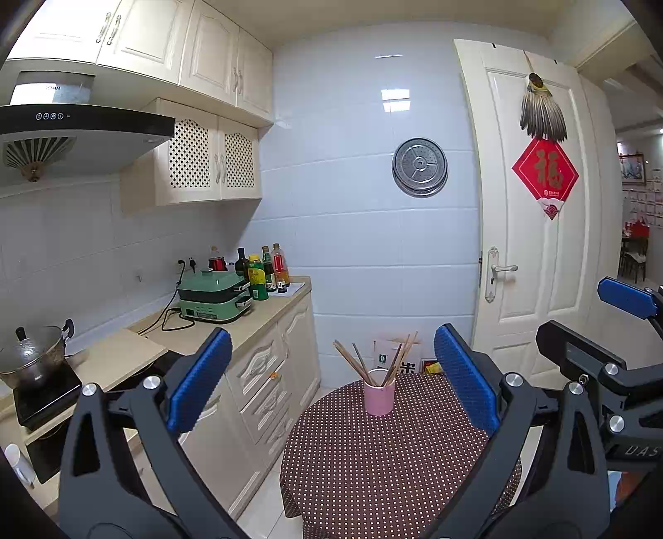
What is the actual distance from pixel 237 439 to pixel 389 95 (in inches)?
66.16

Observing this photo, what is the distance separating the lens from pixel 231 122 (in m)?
1.112

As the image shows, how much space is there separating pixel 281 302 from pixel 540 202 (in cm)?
129.8

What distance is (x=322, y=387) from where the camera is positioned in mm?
1604

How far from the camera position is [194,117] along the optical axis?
867mm

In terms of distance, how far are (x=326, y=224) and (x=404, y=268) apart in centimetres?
47.0

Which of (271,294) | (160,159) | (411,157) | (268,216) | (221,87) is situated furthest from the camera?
(268,216)

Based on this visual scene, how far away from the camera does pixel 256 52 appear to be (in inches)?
41.37

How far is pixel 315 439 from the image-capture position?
1.632 feet

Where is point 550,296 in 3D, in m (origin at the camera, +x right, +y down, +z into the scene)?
(1.057, 0.193, 0.899)

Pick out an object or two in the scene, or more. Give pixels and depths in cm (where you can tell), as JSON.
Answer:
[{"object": "white panelled door", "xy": [535, 249], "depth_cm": 88.0}, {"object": "brown white-dotted cloth", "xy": [373, 469], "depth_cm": 39.6}, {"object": "green electric cooker", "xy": [214, 301], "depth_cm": 95.7}, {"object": "cream kitchen counter", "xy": [232, 328]}, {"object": "pink cylindrical cup", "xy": [378, 397], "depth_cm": 54.6}]

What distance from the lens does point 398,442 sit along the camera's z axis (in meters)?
0.462

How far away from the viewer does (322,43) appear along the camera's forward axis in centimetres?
111.4

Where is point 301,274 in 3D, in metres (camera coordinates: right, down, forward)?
(-0.181, 0.101, 1.465)

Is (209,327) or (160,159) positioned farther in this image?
(209,327)

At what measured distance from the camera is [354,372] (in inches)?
59.70

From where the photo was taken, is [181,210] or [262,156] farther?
[262,156]

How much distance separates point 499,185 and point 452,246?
16.20 inches
